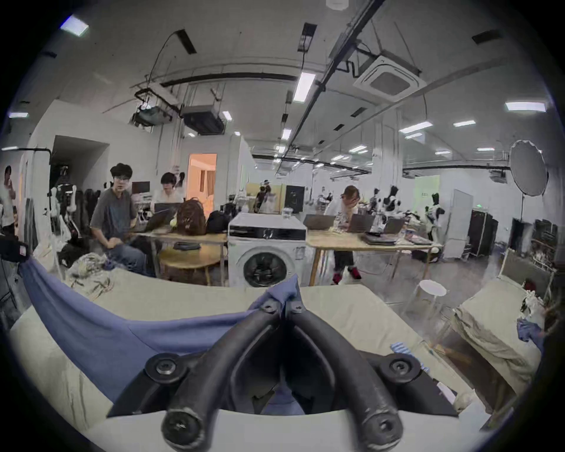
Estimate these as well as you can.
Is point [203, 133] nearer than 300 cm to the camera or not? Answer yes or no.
No

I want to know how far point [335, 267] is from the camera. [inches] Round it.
77 in

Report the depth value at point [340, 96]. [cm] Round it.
482 cm

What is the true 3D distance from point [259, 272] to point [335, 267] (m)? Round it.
1.08 m

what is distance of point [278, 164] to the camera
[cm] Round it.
790 cm

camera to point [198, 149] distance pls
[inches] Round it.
203 in

